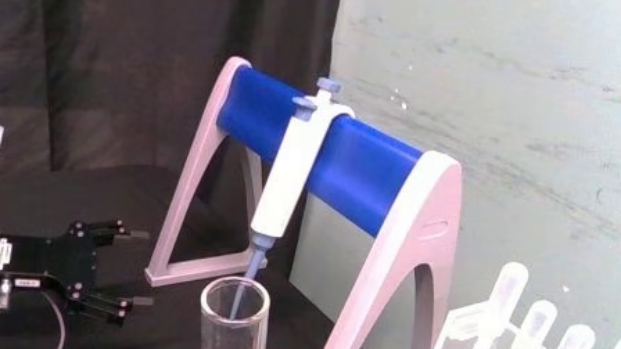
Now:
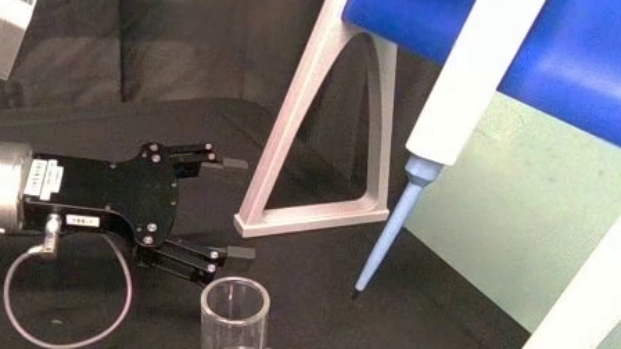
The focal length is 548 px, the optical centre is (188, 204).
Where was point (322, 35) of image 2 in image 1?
[204, 133]
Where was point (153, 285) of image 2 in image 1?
[80, 328]
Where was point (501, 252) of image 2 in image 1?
hidden
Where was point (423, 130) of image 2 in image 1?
[261, 215]
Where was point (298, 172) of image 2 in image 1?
[199, 230]
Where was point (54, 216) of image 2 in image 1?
[6, 281]
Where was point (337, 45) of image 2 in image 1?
[215, 141]
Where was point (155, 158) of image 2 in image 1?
[80, 234]
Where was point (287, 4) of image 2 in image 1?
[189, 89]
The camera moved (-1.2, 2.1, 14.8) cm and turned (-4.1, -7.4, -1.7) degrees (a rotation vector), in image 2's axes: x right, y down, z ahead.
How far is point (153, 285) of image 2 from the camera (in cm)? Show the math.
In image 1: (80, 328)
Lens distortion: small
Corrected for the turn = (80, 328) rotated by (4.1, 7.4, 1.7) degrees = (150, 283)
Disparity in x = 150 - 153 = -3 px, too small to triangulate
Depth by eye ≈ 44.8 cm
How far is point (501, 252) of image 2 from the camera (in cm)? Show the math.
In image 1: hidden, so can't triangulate
Depth by eye ≈ 79.9 cm
